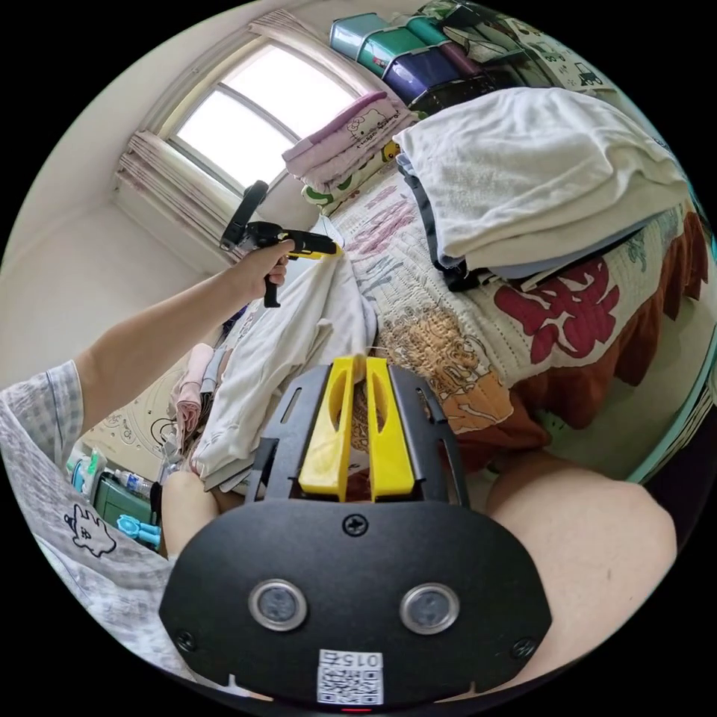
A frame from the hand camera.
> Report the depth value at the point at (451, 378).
7.3 in
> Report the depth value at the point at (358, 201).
33.9 in
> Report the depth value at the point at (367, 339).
9.2 in
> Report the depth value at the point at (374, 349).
9.5 in
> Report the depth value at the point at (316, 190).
43.8 in
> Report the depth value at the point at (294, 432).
3.0 in
